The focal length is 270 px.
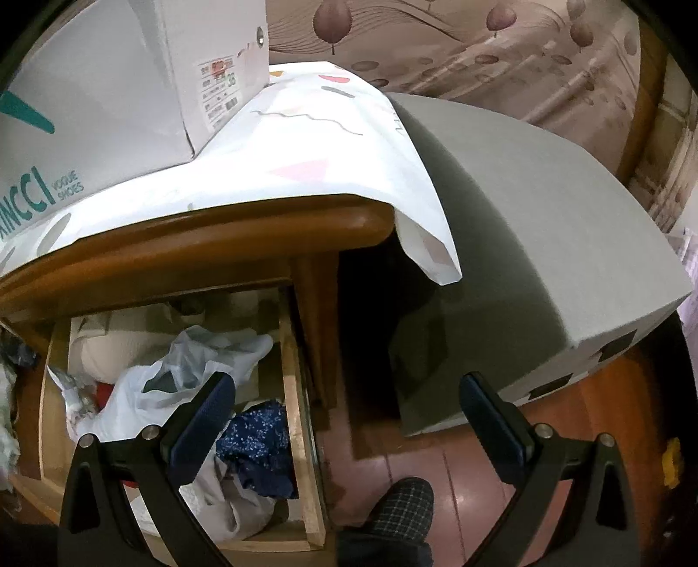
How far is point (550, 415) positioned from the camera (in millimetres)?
478

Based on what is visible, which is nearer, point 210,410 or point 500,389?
point 210,410

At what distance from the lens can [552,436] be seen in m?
0.056

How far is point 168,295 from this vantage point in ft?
0.521

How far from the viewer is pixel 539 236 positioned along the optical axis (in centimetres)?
13.1

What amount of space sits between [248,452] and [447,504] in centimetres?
46.1

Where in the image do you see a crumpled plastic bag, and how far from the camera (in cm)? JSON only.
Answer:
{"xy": [174, 384], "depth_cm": 16.0}

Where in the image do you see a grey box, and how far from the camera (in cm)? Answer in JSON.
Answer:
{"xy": [545, 245], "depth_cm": 12.7}

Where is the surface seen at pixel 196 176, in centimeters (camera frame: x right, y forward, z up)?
(-6.3, 9.2, 5.0)

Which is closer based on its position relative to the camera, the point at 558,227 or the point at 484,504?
the point at 558,227

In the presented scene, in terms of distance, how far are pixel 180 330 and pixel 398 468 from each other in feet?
1.476

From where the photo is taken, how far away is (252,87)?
0.174 metres

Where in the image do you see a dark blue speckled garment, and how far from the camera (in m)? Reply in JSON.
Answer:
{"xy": [261, 440], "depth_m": 0.183}

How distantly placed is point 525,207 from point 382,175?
0.120 metres

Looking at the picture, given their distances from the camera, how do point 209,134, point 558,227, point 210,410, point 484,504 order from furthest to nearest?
1. point 484,504
2. point 558,227
3. point 209,134
4. point 210,410

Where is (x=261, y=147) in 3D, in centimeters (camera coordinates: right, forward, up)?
(-3.9, 10.6, 6.8)

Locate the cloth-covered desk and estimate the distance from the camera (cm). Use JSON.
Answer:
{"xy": [261, 235], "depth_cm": 9.5}

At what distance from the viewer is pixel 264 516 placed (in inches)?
6.08

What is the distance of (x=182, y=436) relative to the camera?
0.203ft

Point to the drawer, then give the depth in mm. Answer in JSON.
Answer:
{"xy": [300, 440], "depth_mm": 177}

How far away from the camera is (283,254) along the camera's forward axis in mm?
104

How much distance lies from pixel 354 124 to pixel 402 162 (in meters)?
0.036
